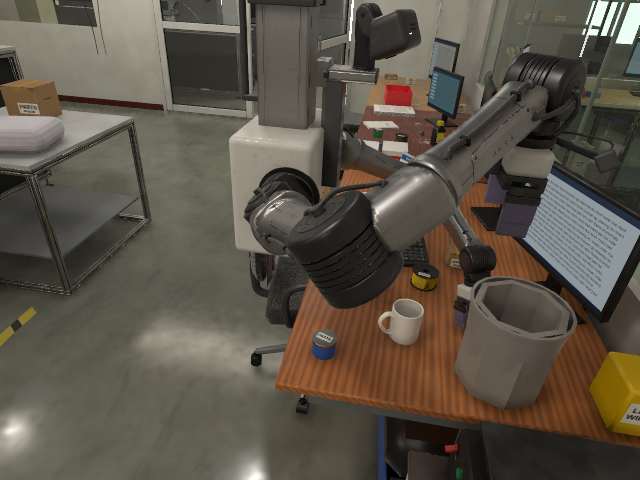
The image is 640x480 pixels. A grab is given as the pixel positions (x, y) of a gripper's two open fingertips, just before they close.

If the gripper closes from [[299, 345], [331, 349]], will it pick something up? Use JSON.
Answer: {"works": false, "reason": "finger_hits_object"}

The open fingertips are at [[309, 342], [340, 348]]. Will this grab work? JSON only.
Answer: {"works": true}

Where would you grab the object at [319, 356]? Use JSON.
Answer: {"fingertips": [[307, 345], [339, 347]]}

